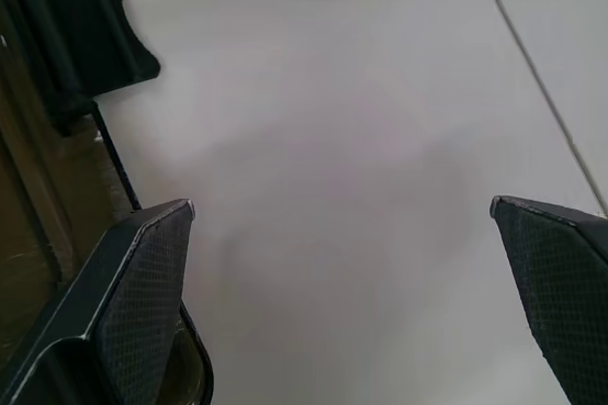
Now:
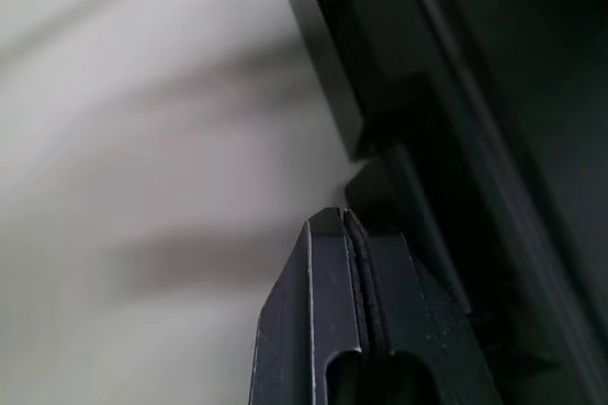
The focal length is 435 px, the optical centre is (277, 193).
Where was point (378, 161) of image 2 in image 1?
moved
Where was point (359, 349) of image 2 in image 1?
on the gripper
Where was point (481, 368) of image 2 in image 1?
on the gripper
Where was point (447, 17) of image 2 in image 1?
out of view
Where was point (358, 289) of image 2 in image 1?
on the gripper
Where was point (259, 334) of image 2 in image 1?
on the gripper
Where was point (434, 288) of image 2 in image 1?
on the gripper
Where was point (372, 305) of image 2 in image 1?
on the gripper
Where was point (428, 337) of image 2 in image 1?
on the gripper
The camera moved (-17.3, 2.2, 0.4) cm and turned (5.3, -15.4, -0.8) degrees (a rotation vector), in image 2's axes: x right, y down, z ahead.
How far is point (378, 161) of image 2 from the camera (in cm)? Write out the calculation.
Same point in image 1: it moved, so can't triangulate
Depth by eye ≈ 8.3 cm
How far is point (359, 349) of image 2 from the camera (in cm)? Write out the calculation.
Same point in image 1: it moves with the camera, so can't triangulate
Depth by eye ≈ 5.9 cm
